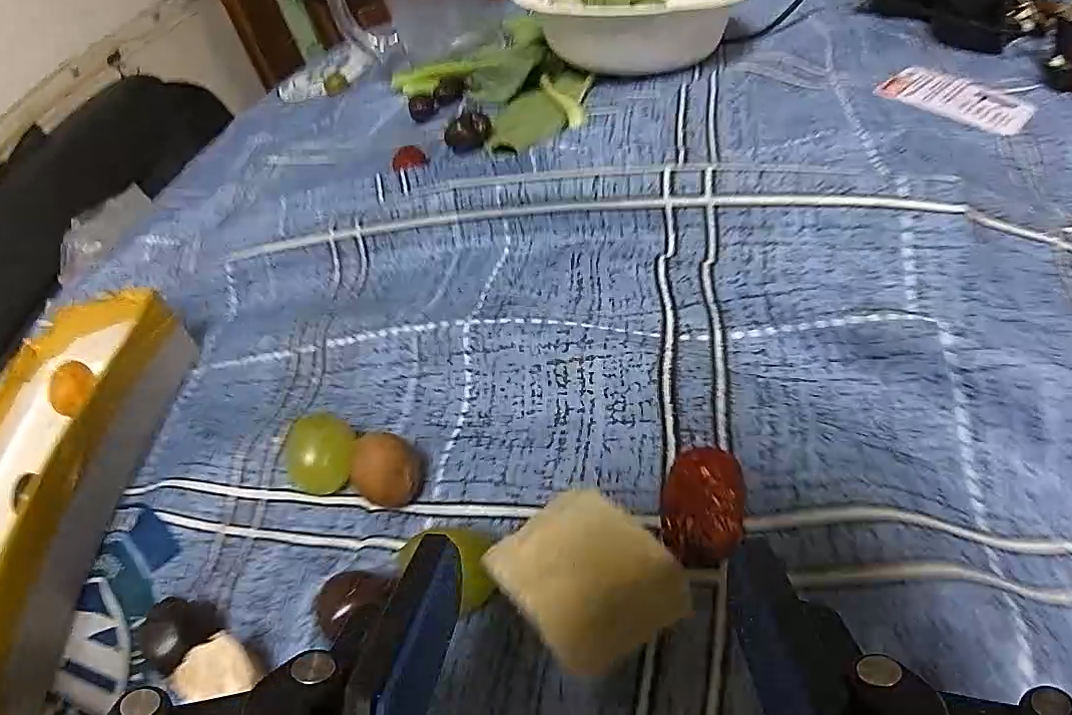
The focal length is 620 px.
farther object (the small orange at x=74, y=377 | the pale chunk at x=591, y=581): The small orange
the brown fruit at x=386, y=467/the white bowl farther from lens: The white bowl
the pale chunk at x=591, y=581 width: 30 millimeters
